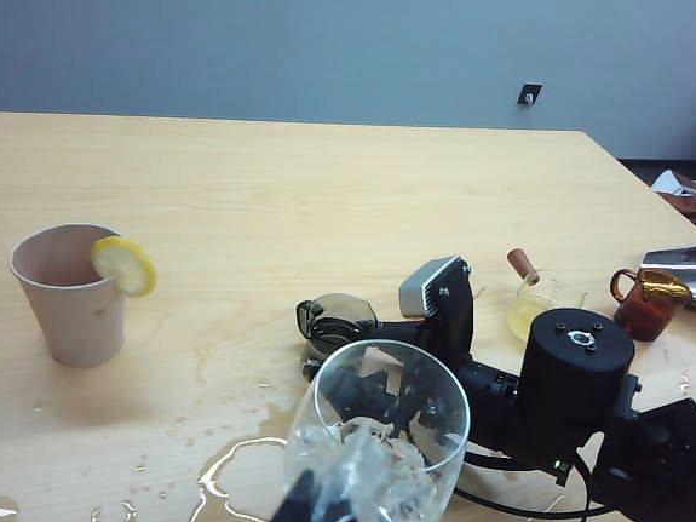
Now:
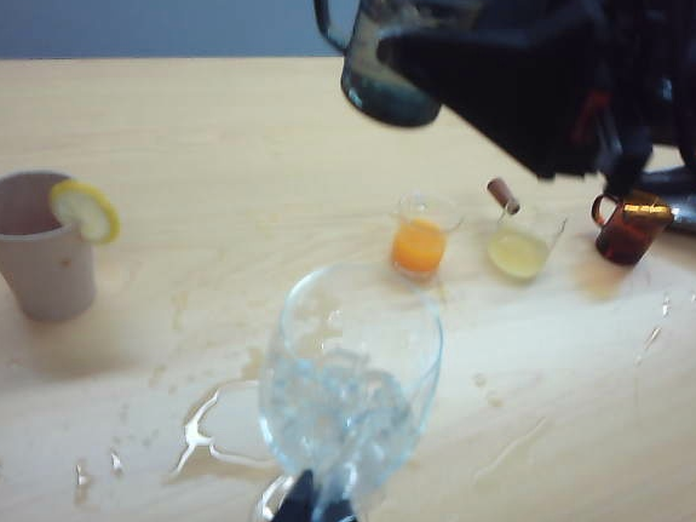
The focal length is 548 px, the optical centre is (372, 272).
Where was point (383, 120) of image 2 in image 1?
moved
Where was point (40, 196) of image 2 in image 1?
[83, 248]
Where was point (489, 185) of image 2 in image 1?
[509, 255]
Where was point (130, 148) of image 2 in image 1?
[166, 202]
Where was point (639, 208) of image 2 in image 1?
[657, 286]
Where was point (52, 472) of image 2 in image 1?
[67, 520]
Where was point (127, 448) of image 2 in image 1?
[142, 499]
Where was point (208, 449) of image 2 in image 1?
[222, 507]
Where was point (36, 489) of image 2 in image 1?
out of view
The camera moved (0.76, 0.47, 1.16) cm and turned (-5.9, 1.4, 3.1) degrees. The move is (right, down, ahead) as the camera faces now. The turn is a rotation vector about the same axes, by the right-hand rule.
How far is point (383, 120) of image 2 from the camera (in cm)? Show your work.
Same point in image 1: it moved, so can't triangulate
Estimated depth ≈ 24.5 cm
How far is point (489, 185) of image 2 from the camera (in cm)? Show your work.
Same point in image 1: (509, 255)
Lens distortion: small
Without the rotation = (509, 255) rotated by (5.9, -1.4, -3.1) degrees = (493, 191)
Disparity in y = 191 - 185 = 6 px, too small to triangulate
Estimated depth ≈ 59.3 cm
